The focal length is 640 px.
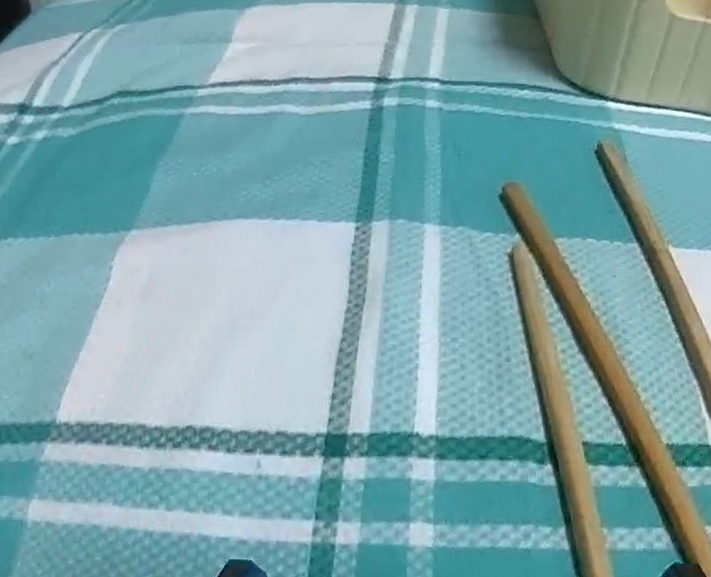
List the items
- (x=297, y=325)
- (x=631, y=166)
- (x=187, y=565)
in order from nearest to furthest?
(x=187, y=565) → (x=297, y=325) → (x=631, y=166)

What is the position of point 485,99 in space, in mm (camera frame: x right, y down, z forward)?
(51, -79, 253)

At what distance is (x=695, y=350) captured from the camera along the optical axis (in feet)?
0.527

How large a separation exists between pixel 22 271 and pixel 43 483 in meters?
0.085

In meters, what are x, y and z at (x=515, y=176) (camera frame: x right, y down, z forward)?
(0.055, -0.040, 0.218)

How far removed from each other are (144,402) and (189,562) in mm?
47

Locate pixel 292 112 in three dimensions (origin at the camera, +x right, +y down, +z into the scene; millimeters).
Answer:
(-27, -71, 251)

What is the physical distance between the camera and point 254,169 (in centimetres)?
22.7

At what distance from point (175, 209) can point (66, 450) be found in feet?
0.303

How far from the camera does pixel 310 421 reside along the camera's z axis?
0.156 metres

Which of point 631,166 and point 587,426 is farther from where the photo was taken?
point 631,166

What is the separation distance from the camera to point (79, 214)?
0.219 m

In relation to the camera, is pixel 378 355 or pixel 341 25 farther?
pixel 341 25

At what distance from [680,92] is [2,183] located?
0.290 metres

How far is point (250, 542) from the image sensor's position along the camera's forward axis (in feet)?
0.443

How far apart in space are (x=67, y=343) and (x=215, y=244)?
0.056 m

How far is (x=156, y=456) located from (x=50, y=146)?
0.170 m

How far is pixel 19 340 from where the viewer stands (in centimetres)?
18.1

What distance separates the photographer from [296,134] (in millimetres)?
240

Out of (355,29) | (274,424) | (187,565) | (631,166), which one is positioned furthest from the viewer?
(355,29)

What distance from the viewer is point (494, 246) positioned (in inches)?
7.65

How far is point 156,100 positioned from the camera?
0.268m

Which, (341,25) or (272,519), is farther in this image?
(341,25)
